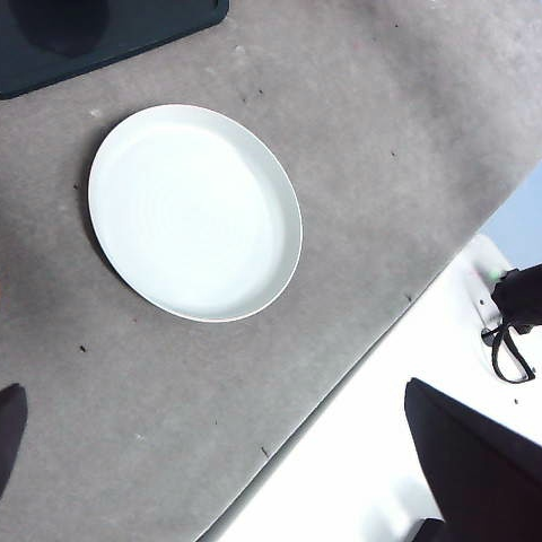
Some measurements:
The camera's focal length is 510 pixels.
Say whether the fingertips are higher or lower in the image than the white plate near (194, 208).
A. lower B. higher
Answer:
A.
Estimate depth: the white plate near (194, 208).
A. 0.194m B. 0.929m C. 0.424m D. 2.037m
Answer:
C.
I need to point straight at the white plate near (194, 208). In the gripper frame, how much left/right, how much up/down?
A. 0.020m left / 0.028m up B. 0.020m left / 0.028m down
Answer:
B.
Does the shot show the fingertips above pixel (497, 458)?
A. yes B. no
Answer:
A.
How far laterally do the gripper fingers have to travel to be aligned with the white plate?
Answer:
0.020m left.
